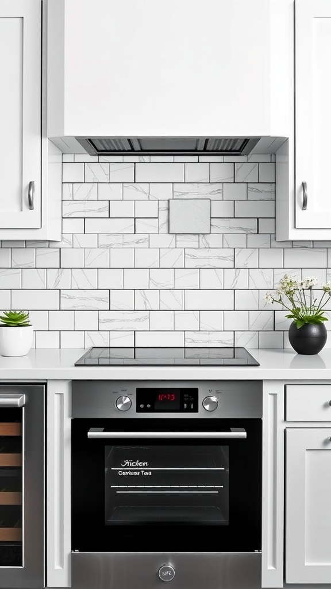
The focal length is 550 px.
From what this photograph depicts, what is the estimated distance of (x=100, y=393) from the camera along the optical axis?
2043mm

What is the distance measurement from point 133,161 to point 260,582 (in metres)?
1.86

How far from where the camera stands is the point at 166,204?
8.59ft

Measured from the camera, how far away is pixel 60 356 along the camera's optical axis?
7.79 feet

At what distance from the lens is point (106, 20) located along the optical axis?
2.17 m

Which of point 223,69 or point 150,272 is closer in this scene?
point 223,69

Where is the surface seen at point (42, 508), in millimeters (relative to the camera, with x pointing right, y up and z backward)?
(-459, -796, -2049)

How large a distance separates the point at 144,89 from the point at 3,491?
165 cm

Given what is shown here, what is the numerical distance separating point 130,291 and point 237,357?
65 centimetres

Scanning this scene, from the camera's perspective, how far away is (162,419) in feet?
6.68

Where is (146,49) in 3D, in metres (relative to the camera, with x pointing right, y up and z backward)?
(-0.08, 0.97, -2.18)

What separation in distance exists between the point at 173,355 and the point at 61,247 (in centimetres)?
77

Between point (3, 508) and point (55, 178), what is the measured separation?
1.38m

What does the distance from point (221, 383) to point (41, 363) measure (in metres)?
0.71

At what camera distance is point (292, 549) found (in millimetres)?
2051

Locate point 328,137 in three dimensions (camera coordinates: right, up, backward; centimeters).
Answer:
(68, 65, -228)

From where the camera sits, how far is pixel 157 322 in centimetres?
264

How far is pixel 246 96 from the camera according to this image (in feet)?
7.18

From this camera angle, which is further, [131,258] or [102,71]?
[131,258]

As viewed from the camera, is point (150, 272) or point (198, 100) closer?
point (198, 100)

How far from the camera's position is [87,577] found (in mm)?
2059
